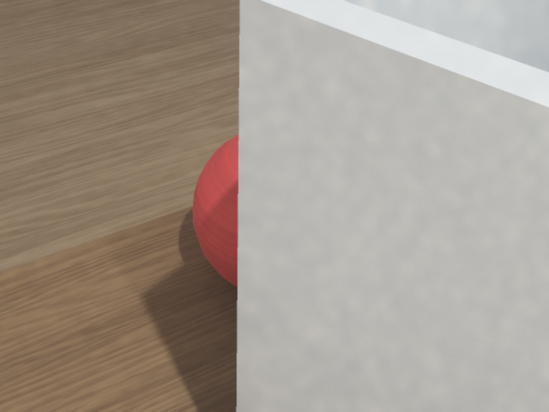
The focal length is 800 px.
Tell me the distance from the viewpoint to the spot at pixel (339,226). Report lengths in meters.
0.17 metres

Tell me the distance from the viewpoint to the spot at pixel (7,44). Report lengths in meters.
2.42 metres

Tell me the distance from the viewpoint to the spot at pixel (6,19). Report lengths in meters.
2.55 metres

Tell me the distance from the viewpoint to the spot at pixel (228,242). Report lengths in meters.
0.30 metres

Tell me the distance from the viewpoint to the spot at pixel (192,149). Report lengths in meters.
2.02 metres

